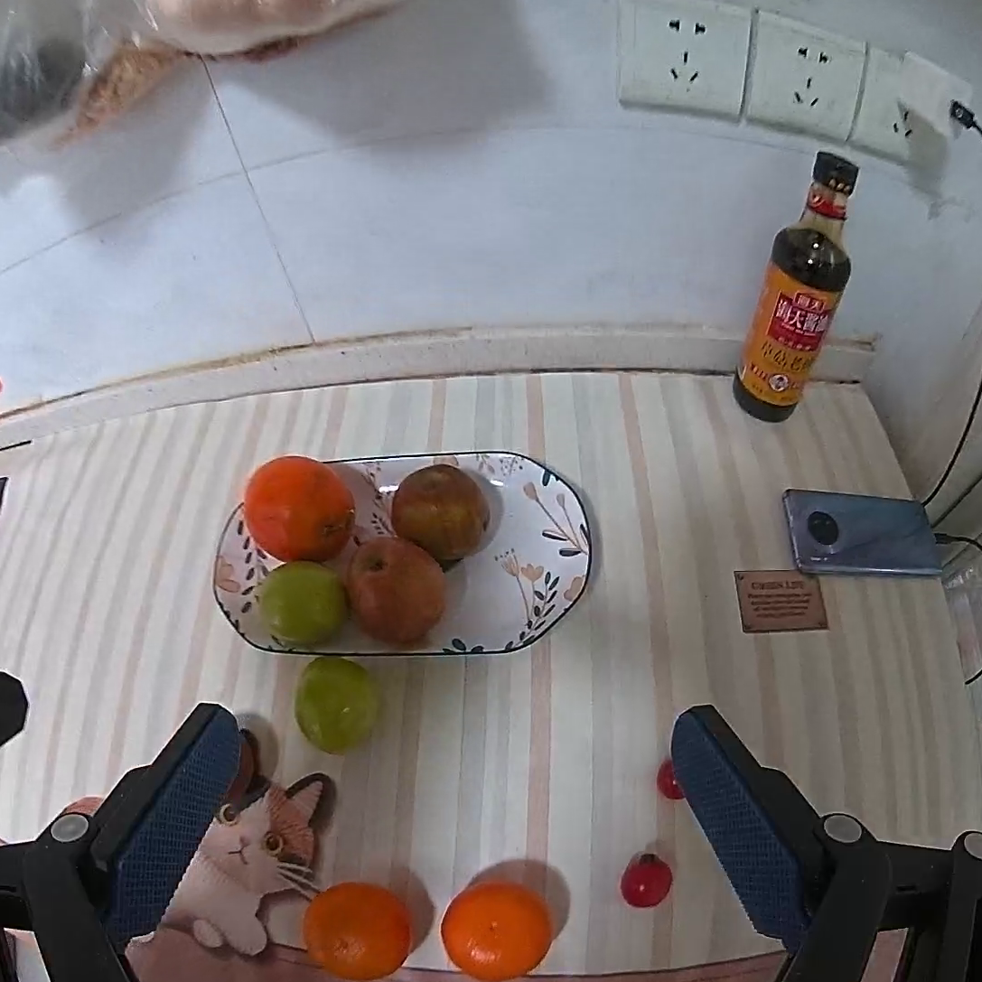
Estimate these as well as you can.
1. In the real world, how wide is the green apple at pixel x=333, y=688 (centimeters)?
roughly 5.3 cm
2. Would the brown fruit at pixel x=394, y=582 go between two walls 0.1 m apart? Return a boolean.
true
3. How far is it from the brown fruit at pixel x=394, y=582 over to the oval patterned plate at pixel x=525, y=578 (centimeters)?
I get 10.1 cm.
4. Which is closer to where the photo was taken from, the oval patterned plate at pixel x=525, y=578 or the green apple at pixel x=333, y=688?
It looks like the green apple is nearer.
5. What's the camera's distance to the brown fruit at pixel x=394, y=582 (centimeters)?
33.6 cm, roughly.
